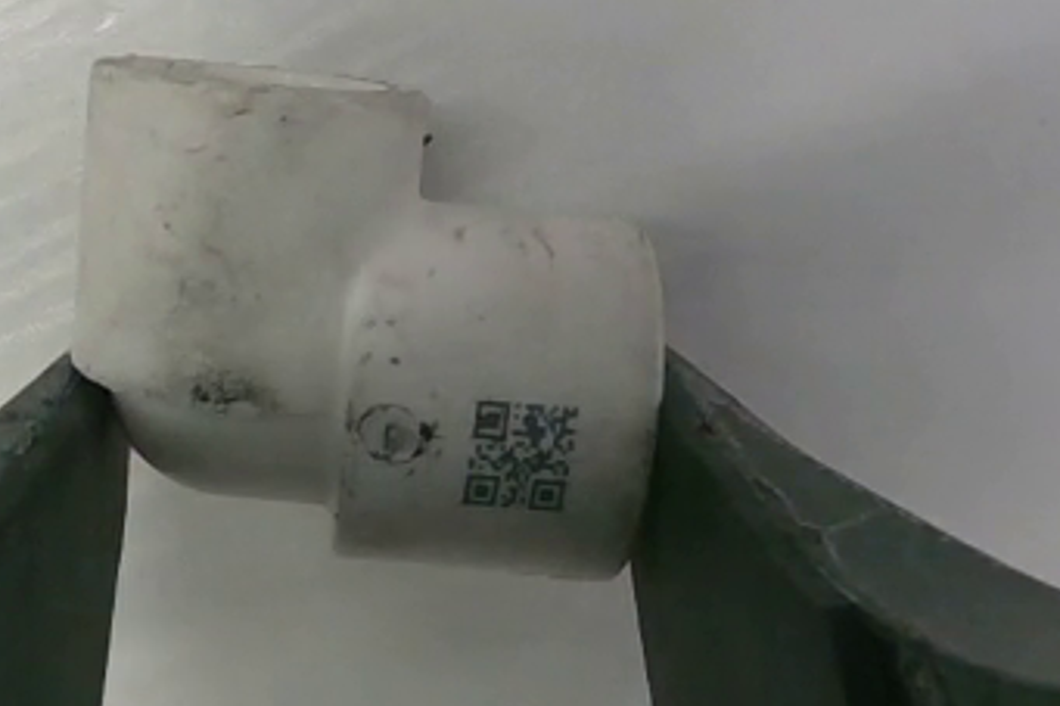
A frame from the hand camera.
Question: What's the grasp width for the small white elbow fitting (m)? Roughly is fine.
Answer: 0.05 m.

